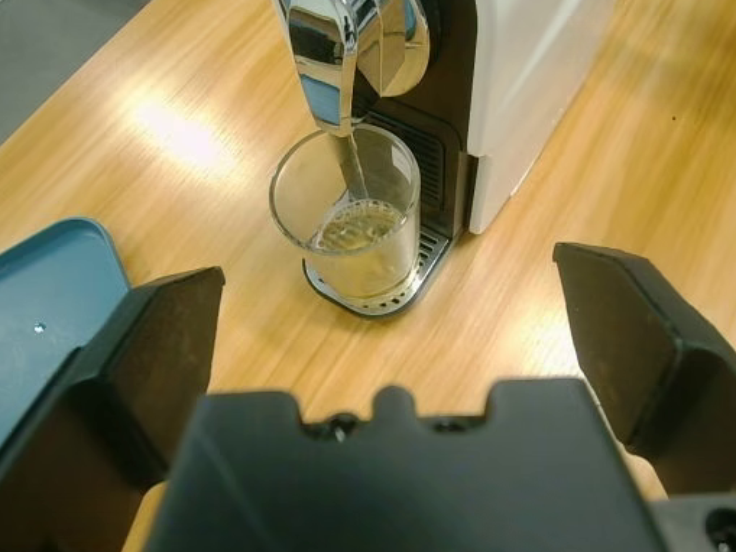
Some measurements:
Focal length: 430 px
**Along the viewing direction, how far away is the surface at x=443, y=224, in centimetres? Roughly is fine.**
27 centimetres

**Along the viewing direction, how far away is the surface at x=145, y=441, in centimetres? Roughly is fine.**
8 centimetres

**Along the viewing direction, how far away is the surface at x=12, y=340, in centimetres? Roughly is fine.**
32 centimetres

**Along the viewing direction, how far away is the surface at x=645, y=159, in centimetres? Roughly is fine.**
31 centimetres

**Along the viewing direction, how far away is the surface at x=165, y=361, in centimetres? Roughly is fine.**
9 centimetres

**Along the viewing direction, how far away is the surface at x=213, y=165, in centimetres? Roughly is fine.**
36 centimetres

